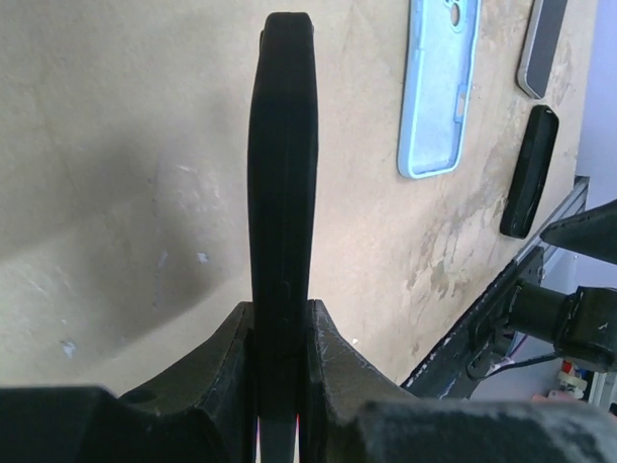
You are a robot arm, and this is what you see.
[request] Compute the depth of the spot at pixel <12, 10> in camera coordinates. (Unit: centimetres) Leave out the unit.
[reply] 14.3
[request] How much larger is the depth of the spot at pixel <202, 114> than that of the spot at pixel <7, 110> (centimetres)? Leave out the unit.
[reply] 5.2
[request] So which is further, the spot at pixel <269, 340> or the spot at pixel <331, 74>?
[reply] spot at pixel <331, 74>
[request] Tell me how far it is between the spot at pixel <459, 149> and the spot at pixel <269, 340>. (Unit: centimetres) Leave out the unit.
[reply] 30.8
